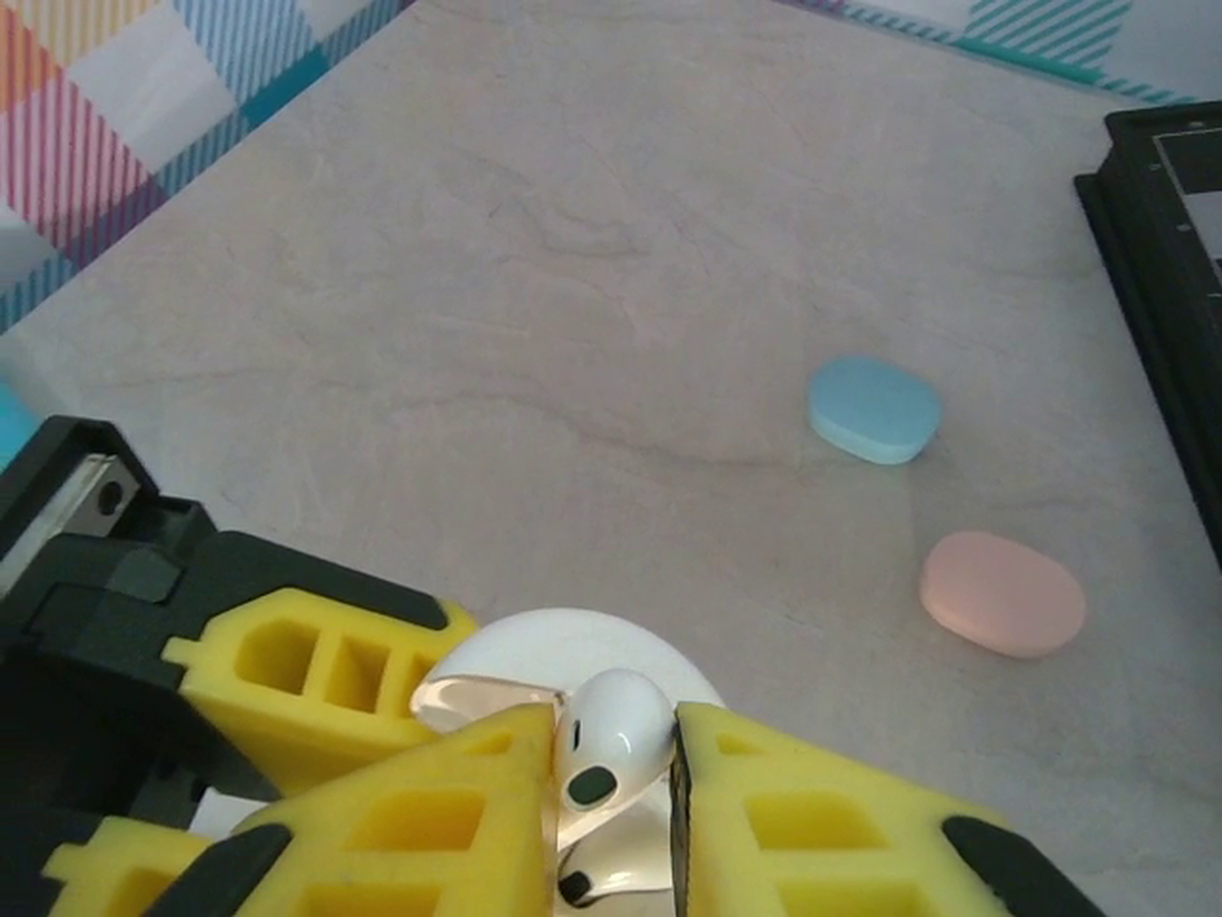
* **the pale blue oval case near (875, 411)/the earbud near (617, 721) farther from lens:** The pale blue oval case
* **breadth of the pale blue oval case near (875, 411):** 59 millimeters
